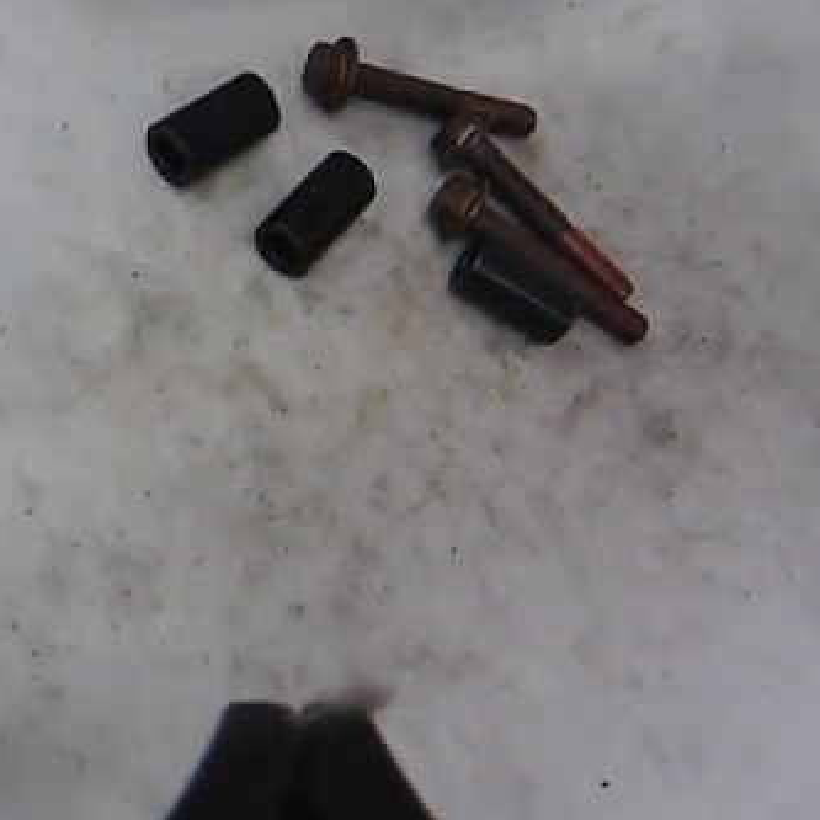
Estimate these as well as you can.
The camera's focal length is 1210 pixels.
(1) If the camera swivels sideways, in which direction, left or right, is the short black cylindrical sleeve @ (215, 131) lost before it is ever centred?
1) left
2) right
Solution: 2
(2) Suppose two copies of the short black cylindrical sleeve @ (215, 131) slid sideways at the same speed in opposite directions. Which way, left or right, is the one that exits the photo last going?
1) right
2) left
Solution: 1
